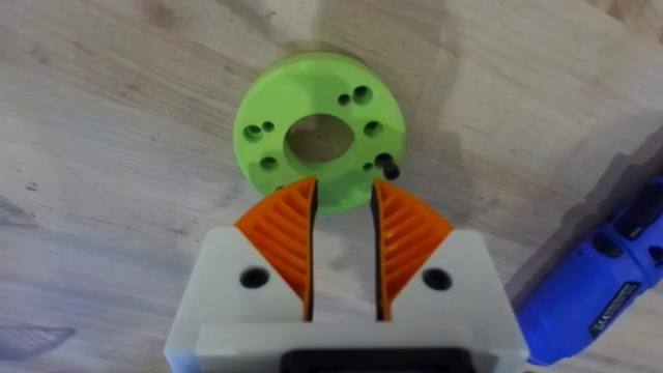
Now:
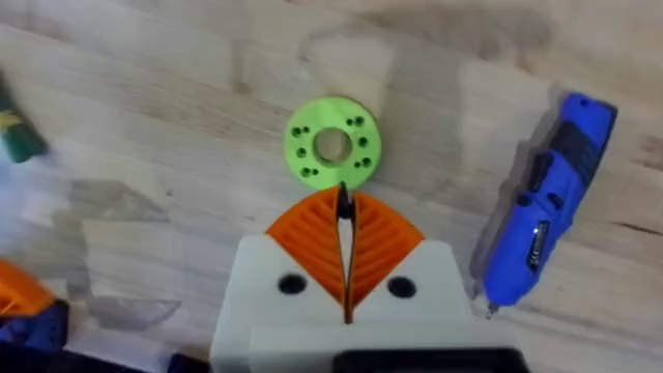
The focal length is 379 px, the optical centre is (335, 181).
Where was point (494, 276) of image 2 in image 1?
[534, 334]
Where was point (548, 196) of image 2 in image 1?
[649, 250]
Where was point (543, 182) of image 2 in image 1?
[648, 229]
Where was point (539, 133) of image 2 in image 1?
[649, 144]
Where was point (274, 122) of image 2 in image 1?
[223, 86]
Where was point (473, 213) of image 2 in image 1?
[517, 244]
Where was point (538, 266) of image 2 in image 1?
[600, 331]
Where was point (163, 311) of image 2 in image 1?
[47, 339]
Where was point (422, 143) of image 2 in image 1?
[471, 143]
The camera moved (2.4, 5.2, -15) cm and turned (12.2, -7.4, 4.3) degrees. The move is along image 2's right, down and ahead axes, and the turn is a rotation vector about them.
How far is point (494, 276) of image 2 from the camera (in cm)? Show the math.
Same point in image 1: (534, 334)
Lens distortion: small
Corrected for the turn = (534, 334) rotated by (-12.2, 7.4, -4.3) degrees = (649, 437)
Parallax in y = 437 - 276 = 161 px
Pixels from centre = 437 - 181 = 256 px
Depth = (focal length · move down - pixels from centre · move ahead) / parallax = (379 · 5.2 - 256 · (-15)) / 161 = (1970.8 - (-3840)) / 161 = 5810.8 / 161 = 36.1 cm
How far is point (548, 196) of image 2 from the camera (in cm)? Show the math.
Same point in image 1: (649, 250)
Lens distortion: small
Corrected for the turn = (649, 250) rotated by (-12.2, 7.4, -4.3) degrees = (776, 323)
Parallax in x = 776 - 548 = 228 px
Pixels from centre = 776 - 335 = 441 px
Depth = (focal length · move right - pixels from centre · move ahead) / parallax = (379 · 2.4 - 441 · (-15)) / 228 = (909.6 - (-6615)) / 228 = 7524.6 / 228 = 33.0 cm
